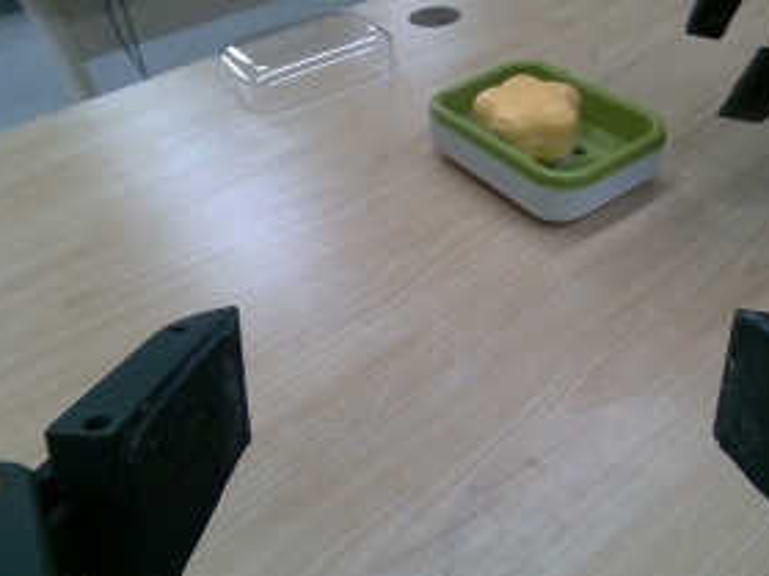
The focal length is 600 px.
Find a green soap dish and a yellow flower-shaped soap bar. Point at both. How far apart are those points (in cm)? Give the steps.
Green soap dish: at (560, 191), depth ≈ 32.3 cm
Yellow flower-shaped soap bar: at (525, 108), depth ≈ 34.9 cm
Offset across the image ≈ 5.6 cm
Depth offset = 34.9 - 32.3 = 2.6 cm
Total distance = sqrt(offset across the image^2 + depth offset^2) = sqrt(5.6^2 + 2.6^2) = 6.2 cm
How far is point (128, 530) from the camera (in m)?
0.07
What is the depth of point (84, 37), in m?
1.36
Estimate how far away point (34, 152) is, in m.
0.45
